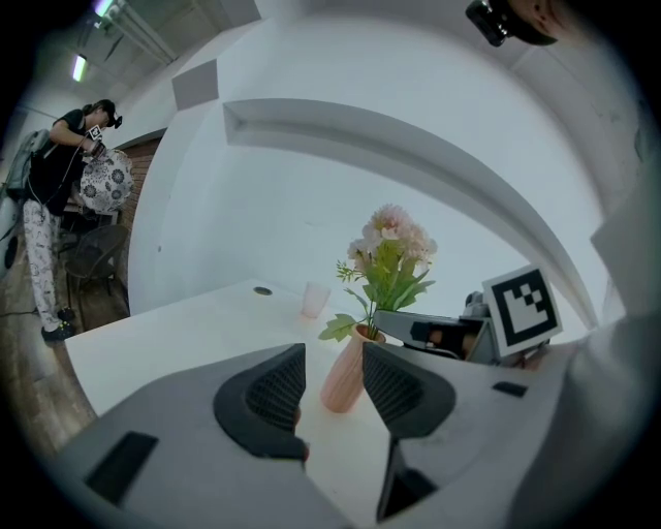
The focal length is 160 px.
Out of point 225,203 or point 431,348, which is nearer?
point 431,348

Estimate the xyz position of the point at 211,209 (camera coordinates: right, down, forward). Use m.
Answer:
(-0.599, -0.275, 0.638)

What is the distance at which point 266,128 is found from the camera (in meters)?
0.589

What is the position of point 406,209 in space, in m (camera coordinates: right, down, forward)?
(0.299, -0.220, 0.569)

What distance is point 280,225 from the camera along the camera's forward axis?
0.615 metres

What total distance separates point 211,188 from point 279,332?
0.779 m

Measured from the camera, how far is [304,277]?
621 millimetres

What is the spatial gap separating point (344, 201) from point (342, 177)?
0.107 metres

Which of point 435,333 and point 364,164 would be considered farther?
point 364,164

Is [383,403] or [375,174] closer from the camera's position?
[383,403]

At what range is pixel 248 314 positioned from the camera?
35.8cm

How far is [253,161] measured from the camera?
1.987 ft

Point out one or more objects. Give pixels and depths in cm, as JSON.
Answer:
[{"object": "ribbed pink vase", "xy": [343, 377], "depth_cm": 18.2}]

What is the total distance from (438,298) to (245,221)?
0.904 metres

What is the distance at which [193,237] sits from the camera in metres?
0.627

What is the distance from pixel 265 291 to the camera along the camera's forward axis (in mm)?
532

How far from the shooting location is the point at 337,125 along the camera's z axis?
52.8 cm

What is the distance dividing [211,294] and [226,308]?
0.078 meters
